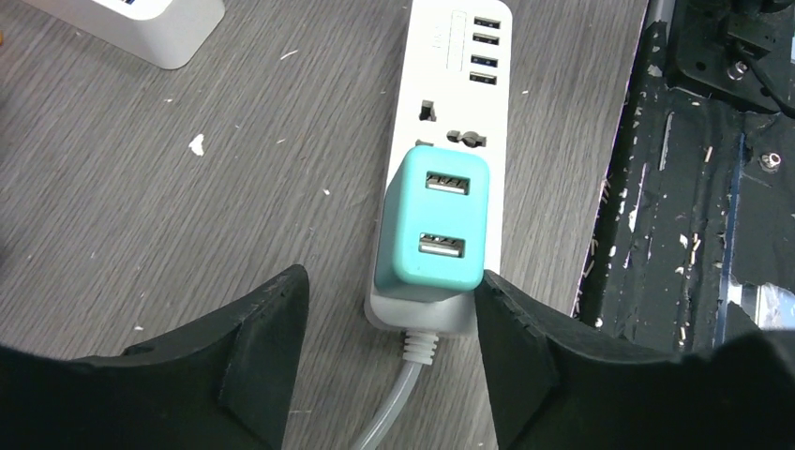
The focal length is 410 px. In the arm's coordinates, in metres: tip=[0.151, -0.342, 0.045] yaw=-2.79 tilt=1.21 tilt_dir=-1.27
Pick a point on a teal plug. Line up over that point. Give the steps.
Teal plug: at (431, 241)
Spot straight below the gripper: (390, 276)
Gap right in the picture ≈ 0.007 m
Gap up in the picture ≈ 0.001 m
Picture right, in the arm's axes = (cos(yaw), sin(yaw)) = (cos(-2.79), sin(-2.79)) = (-0.939, -0.344)
Picture up, in the arm's axes = (-sin(yaw), cos(yaw)) = (0.344, -0.939)
Move = gap right × picture right + gap up × picture up = 0.007 × (-0.939, -0.344) + 0.001 × (0.344, -0.939) = (-0.006, -0.003) m
Goal = tip + move = (0.151, -0.342) + (-0.006, -0.003) = (0.145, -0.345) m
Length of the move = √((-0.006)² + (-0.003)²) = 0.007 m
Lined up to begin with (within 0.02 m)? 0.007 < 0.02, so yes
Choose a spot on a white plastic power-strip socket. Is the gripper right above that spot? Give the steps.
White plastic power-strip socket: at (457, 37)
Spot straight below the gripper: (390, 276)
Gap right in the picture ≈ 0.030 m
Gap up in the picture ≈ 0.110 m
Picture right, in the arm's axes = (cos(yaw), sin(yaw)) = (cos(-2.79), sin(-2.79)) = (-0.939, -0.344)
Picture up, in the arm's axes = (-sin(yaw), cos(yaw)) = (0.344, -0.939)
Move = gap right × picture right + gap up × picture up = 0.030 × (-0.939, -0.344) + 0.110 × (0.344, -0.939) = (0.010, -0.114) m
Goal = tip + move = (0.151, -0.342) + (0.010, -0.114) = (0.161, -0.456) m
Length of the move = √(0.010² + (-0.114)²) = 0.114 m
Lined up (within 0.02 m)? 0.114 ≥ 0.02, so no
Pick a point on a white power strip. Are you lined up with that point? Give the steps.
White power strip: at (158, 28)
Spot straight below the gripper: (390, 276)
Gap right in the picture ≈ -0.100 m
Gap up in the picture ≈ 0.105 m
Picture right, in the arm's axes = (cos(yaw), sin(yaw)) = (cos(-2.79), sin(-2.79)) = (-0.939, -0.344)
Picture up, in the arm's axes = (-sin(yaw), cos(yaw)) = (0.344, -0.939)
Move = gap right × picture right + gap up × picture up = -0.100 × (-0.939, -0.344) + 0.105 × (0.344, -0.939) = (0.130, -0.064) m
Goal = tip + move = (0.151, -0.342) + (0.130, -0.064) = (0.281, -0.406) m
Length of the move = √(0.130² + (-0.064)²) = 0.145 m
Lined up (within 0.02 m)? 0.145 ≥ 0.02, so no
